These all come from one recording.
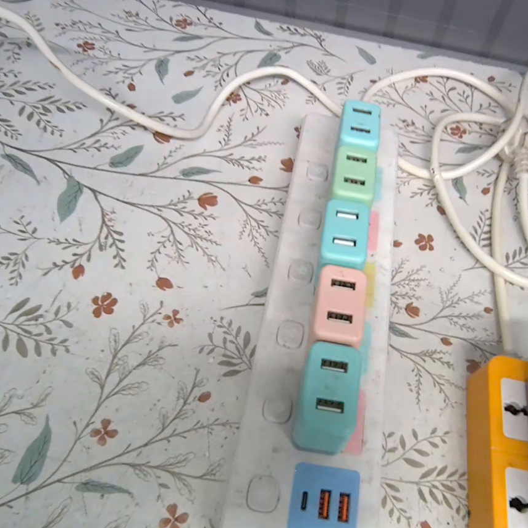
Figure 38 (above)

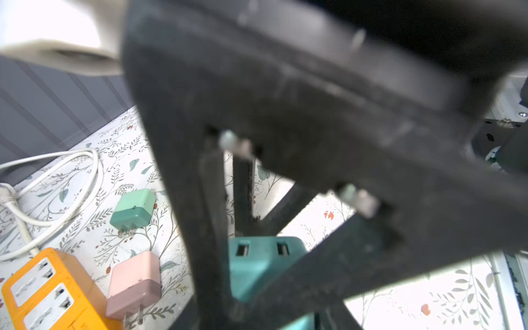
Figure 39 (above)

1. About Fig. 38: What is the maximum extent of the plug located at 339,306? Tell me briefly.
Looks like 3.9cm.
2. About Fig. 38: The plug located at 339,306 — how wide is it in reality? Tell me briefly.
Something like 2.5cm.
